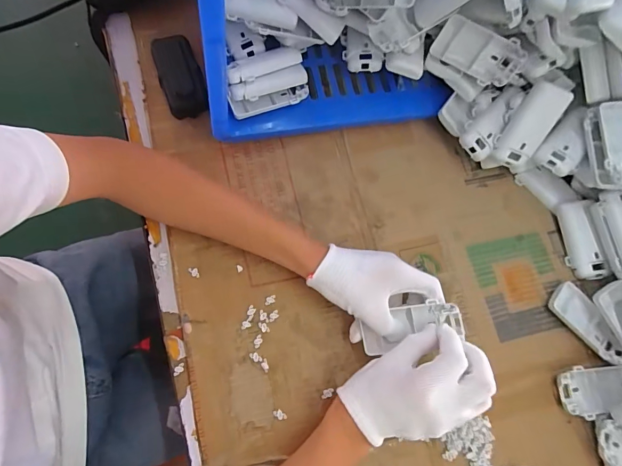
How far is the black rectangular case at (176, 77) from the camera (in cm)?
47.7
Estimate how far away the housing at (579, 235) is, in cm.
46.0
